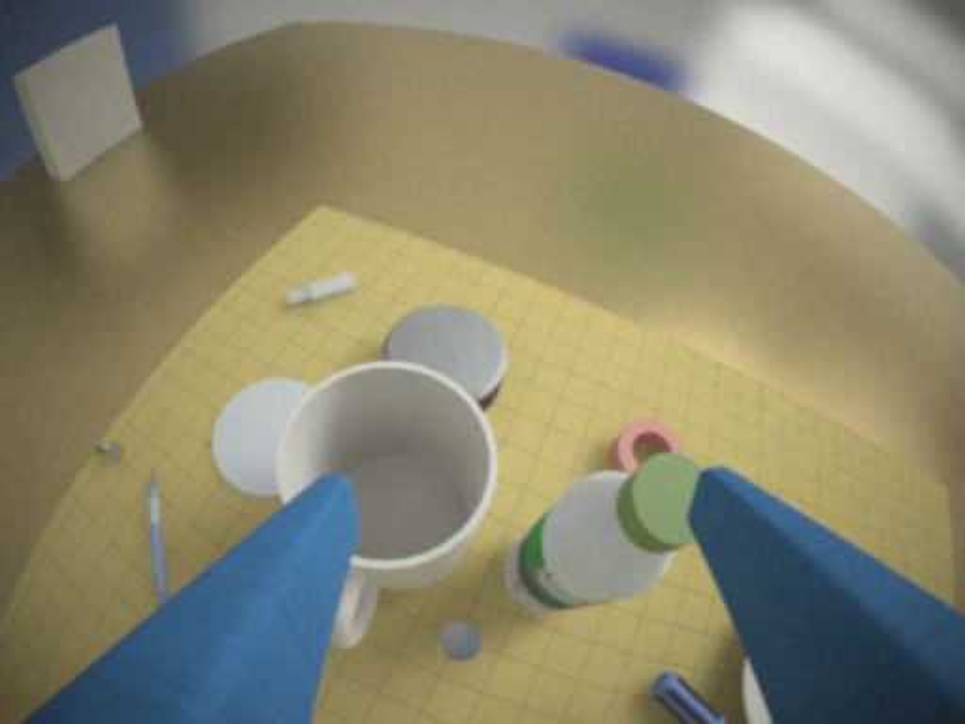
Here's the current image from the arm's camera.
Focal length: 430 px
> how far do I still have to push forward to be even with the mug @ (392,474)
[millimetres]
approx. 157 mm
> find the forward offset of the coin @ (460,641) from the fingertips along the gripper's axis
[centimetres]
approx. 8 cm
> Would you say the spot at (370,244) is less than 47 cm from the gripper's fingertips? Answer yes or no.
yes
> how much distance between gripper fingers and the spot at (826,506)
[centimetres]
approx. 37 cm
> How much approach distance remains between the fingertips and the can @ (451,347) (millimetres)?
approx. 205 mm
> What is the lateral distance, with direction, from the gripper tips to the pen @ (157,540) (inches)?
left by 9 in
